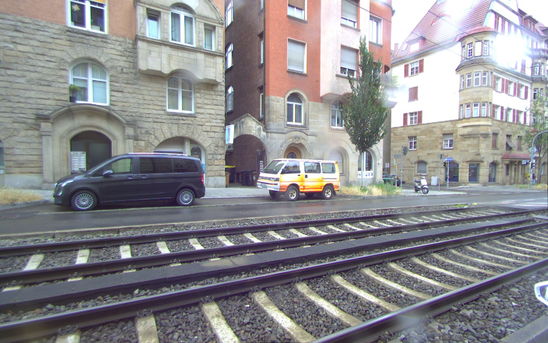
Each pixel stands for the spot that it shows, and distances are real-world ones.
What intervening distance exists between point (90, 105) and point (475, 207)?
18.0 m

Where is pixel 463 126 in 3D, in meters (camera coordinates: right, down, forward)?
(21.62, -5.24, 32.39)

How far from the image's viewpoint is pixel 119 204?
10124 millimetres

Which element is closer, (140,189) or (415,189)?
(140,189)

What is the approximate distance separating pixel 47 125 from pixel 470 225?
16054mm

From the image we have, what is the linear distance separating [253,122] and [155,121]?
562cm

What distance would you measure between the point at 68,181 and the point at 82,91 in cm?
661

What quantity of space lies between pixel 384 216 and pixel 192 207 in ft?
22.5

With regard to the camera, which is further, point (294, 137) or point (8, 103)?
point (294, 137)

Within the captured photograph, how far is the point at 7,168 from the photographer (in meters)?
11.5

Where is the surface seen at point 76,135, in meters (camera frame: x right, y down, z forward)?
(-9.35, -1.70, 13.17)

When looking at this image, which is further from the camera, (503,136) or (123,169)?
(503,136)

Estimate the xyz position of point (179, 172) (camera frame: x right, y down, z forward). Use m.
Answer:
(-3.59, -0.03, 10.46)

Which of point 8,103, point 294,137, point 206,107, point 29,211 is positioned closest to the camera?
point 29,211

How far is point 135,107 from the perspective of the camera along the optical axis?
13.9m

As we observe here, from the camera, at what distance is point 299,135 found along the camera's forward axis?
19.0 meters

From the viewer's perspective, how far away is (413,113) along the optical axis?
38.5m

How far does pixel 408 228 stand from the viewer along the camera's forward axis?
7799 millimetres

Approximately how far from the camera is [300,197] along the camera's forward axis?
13999 mm

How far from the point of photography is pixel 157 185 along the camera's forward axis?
10.1 meters

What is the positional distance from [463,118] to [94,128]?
3588 centimetres

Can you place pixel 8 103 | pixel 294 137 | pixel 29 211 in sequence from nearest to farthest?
pixel 29 211, pixel 8 103, pixel 294 137

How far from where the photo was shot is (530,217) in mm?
9717
